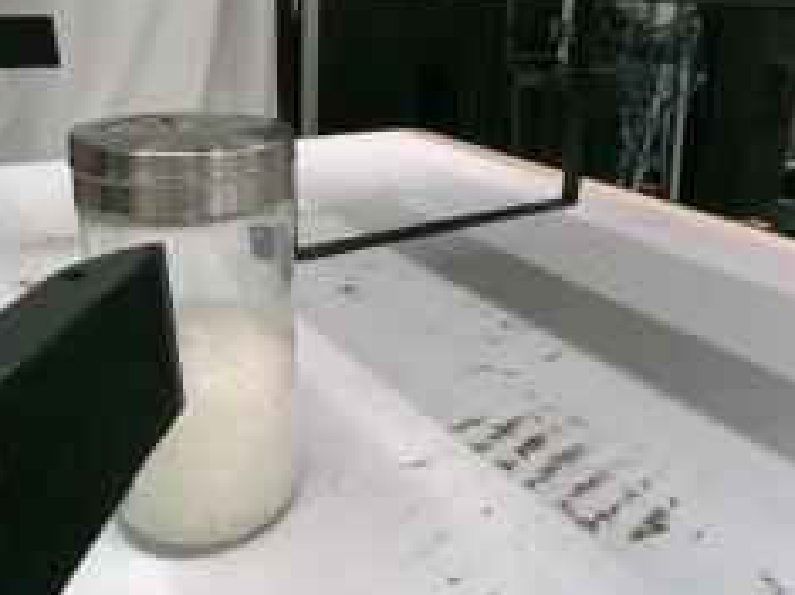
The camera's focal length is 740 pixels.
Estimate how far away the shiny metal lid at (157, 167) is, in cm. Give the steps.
Physical span ~ 4.4 cm
Edge pixels: (72, 167), (292, 167)
Span in pixels = 292 - 72 = 220 px
Depth = focal length * physical span / span in pixels = 740 * 4.4 / 220 = 14.8 cm
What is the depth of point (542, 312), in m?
0.325
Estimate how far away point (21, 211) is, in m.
0.414
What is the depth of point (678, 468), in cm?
22.4
